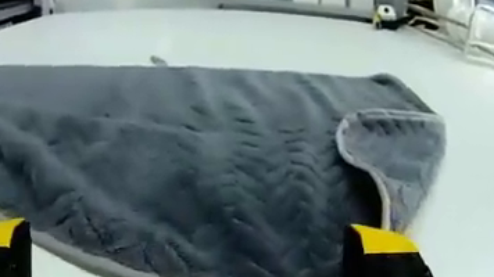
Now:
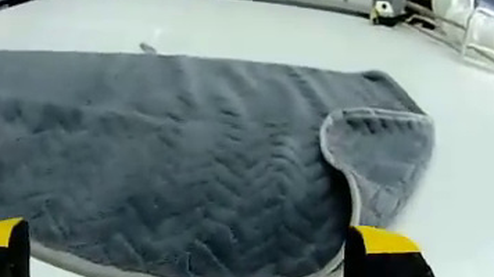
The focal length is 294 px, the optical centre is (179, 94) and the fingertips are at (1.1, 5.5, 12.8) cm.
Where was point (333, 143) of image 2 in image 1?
[350, 145]
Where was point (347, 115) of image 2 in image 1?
[362, 116]
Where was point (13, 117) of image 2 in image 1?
[30, 128]
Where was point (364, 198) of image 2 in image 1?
[391, 193]
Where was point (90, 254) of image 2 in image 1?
[130, 260]
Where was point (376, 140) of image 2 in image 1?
[391, 140]
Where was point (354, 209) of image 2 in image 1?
[384, 204]
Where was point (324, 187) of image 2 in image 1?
[344, 190]
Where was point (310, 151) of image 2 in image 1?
[327, 156]
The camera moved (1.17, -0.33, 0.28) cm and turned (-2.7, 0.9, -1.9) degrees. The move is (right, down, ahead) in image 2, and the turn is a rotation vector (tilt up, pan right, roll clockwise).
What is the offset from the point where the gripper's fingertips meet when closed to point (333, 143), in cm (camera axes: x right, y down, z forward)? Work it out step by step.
Same point in image 1: (350, 145)
Lens distortion: too large to triangulate
Depth by eye ≈ 21.9 cm
Right of the camera ≈ 12.8 cm
Down from the camera ≈ 4.1 cm
Offset = (right, down, depth) − fingertips = (12.8, 4.1, 21.9) − (1.1, 5.5, 12.8) = (11.7, -1.4, 9.1) cm
Between the fingers? no
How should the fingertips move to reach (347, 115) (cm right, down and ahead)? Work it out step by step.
Same point in image 1: (362, 116)
Lens distortion: too large to triangulate
Depth by eye ≈ 23.4 cm
Right of the camera ≈ 15.1 cm
Down from the camera ≈ 1.9 cm
Offset = (right, down, depth) − fingertips = (15.1, 1.9, 23.4) − (1.1, 5.5, 12.8) = (14.0, -3.6, 10.6) cm
Between the fingers? no
